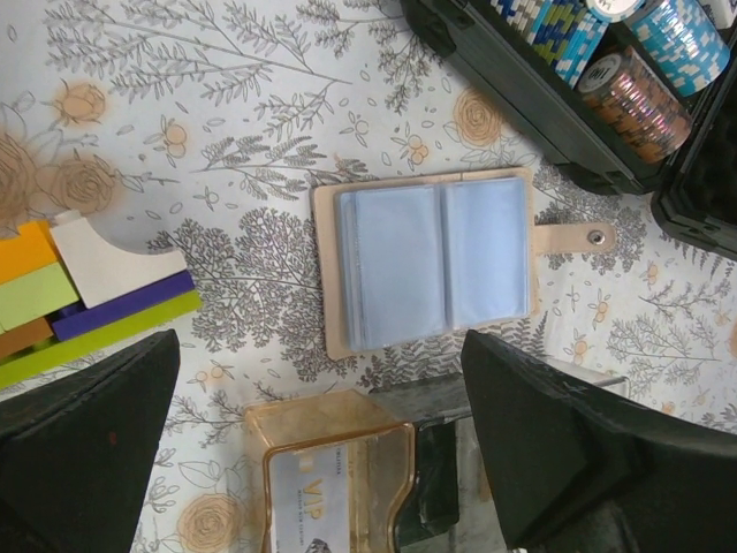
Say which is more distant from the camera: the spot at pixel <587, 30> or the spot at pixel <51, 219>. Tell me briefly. It would be the spot at pixel <587, 30>.
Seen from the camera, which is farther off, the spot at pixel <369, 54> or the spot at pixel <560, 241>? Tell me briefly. The spot at pixel <560, 241> lies farther out.
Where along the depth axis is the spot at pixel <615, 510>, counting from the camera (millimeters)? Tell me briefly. Depth: 75 millimeters.
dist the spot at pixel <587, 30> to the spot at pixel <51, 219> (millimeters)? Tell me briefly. I get 296 millimeters.
